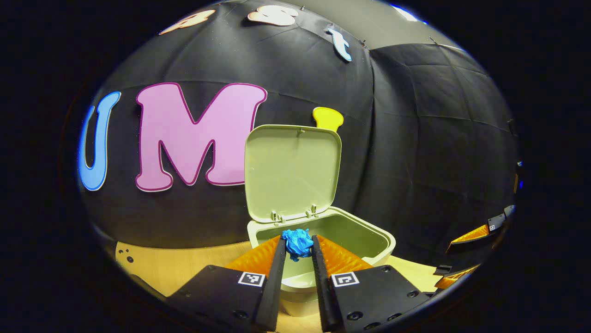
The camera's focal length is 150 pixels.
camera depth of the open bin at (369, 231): 217 millimetres
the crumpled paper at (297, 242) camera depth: 120 millimetres
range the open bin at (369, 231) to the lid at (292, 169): 190 millimetres
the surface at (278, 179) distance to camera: 255 millimetres
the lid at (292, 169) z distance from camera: 262 millimetres
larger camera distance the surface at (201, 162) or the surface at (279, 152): The surface at (201, 162)
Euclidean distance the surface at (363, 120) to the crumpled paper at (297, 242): 738 millimetres
